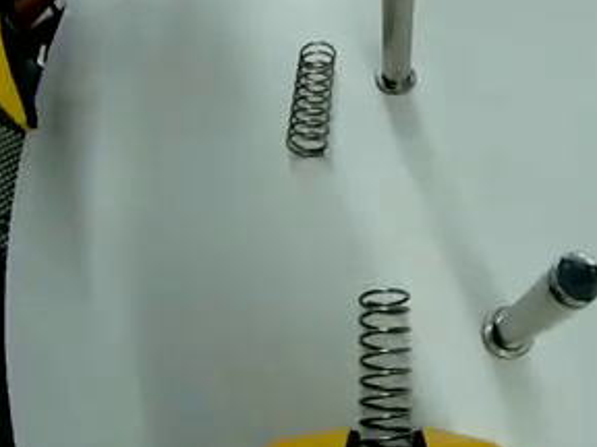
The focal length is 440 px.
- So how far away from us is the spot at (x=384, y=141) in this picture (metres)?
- About 0.164 metres.
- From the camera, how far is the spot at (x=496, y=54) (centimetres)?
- 17.6 centimetres from the camera.
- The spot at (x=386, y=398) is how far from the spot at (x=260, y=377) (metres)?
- Around 0.040 metres, point to point.
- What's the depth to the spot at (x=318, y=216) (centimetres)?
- Roughly 15.5 centimetres.
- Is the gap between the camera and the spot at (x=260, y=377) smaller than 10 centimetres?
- No.
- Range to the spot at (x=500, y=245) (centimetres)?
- I'd say 13.8 centimetres.
